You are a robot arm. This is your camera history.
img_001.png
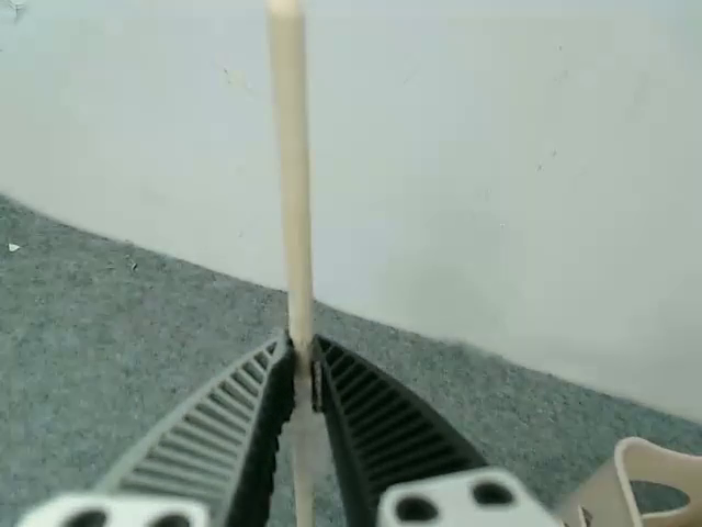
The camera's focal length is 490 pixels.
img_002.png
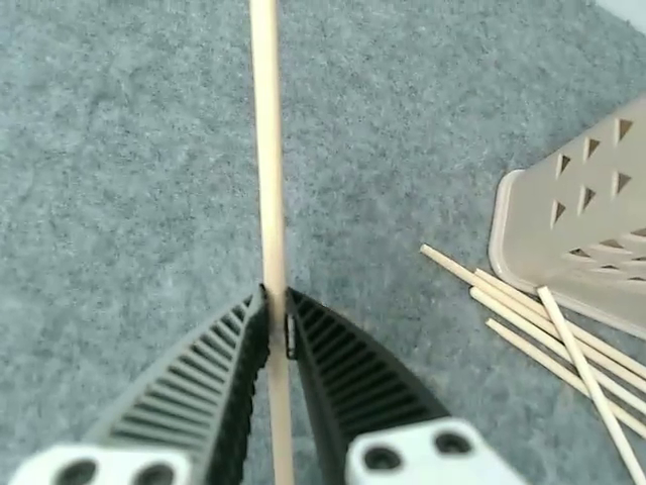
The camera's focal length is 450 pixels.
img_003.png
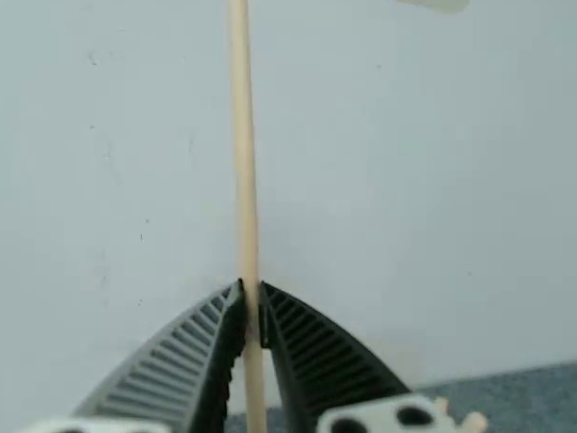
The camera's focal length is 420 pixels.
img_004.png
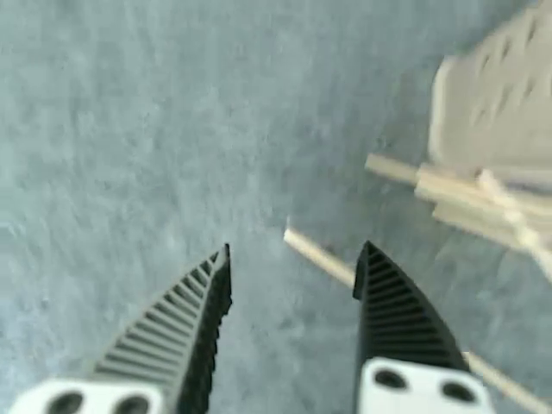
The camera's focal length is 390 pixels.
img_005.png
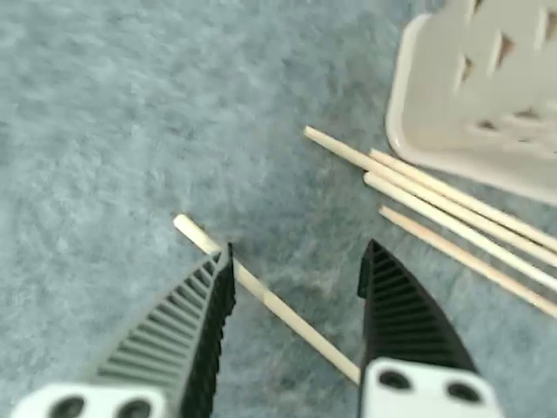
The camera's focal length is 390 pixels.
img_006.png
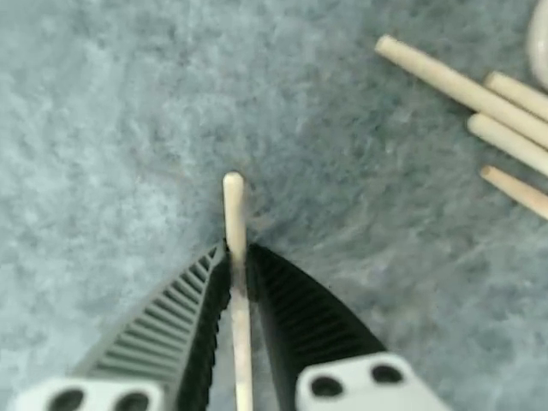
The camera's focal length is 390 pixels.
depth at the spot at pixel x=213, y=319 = 10.4 cm
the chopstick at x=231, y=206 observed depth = 11.3 cm
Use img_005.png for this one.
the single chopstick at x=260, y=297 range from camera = 16.1 cm
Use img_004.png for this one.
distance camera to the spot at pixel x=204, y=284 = 11.1 cm
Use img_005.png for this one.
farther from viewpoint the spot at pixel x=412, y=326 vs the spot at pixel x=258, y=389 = The spot at pixel x=258, y=389
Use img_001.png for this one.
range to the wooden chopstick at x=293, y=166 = 10.4 cm
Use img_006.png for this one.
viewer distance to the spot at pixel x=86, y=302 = 13.0 cm
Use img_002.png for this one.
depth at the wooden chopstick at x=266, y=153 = 11.9 cm
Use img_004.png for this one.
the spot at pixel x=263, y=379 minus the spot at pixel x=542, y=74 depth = 7.5 cm
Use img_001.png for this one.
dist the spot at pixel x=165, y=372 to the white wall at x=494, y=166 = 28.7 cm
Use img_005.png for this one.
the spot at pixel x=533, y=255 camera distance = 18.4 cm
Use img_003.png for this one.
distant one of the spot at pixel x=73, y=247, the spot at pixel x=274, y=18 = The spot at pixel x=73, y=247
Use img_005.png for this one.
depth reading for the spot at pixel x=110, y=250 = 15.2 cm
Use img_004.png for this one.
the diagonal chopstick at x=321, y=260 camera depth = 23.0 cm
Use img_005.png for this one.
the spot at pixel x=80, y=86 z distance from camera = 15.3 cm
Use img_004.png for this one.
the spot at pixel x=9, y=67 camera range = 23.3 cm
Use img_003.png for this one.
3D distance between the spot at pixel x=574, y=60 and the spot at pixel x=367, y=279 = 22.4 cm
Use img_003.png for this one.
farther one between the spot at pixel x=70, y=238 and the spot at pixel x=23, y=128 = The spot at pixel x=70, y=238
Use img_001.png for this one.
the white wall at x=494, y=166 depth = 37.3 cm
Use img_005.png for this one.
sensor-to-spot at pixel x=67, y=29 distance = 15.3 cm
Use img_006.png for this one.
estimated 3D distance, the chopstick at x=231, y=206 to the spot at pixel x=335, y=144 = 3.5 cm
